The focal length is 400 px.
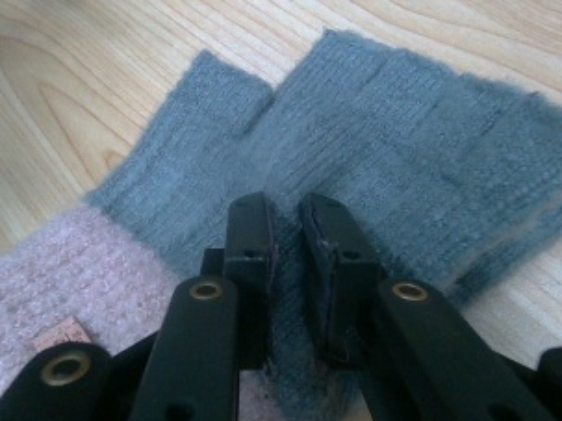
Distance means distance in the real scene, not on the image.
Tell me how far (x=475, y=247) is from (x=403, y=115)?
37mm

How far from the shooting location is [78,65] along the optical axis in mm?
160

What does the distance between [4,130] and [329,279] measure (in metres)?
0.149

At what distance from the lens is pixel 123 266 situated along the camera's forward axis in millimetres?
95

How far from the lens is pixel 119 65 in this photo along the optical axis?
158mm

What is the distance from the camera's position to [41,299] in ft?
0.304

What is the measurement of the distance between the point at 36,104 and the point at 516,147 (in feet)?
0.549

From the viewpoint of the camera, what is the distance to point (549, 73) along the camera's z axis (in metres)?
0.142

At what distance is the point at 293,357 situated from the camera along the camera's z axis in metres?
0.086

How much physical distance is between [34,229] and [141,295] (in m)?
0.072

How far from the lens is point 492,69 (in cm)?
14.4

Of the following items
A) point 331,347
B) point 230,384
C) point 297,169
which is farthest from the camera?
point 297,169

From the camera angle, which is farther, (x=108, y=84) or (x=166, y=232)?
(x=108, y=84)

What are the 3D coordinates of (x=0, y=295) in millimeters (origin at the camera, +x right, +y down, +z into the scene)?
(-69, 21, 93)

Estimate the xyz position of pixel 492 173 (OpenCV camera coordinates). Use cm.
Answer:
(5.0, -0.9, 10.0)

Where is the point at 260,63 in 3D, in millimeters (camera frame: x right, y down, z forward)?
(-8, -56, 153)

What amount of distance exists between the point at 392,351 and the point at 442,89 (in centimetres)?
7.8

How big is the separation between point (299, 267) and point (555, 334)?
7.5 cm

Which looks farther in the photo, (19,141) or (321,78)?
(19,141)

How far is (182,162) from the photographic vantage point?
0.105 metres

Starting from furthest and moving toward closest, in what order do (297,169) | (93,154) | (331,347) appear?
(93,154)
(297,169)
(331,347)

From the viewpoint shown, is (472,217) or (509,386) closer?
(509,386)

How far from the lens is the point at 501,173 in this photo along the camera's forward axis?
0.100 m
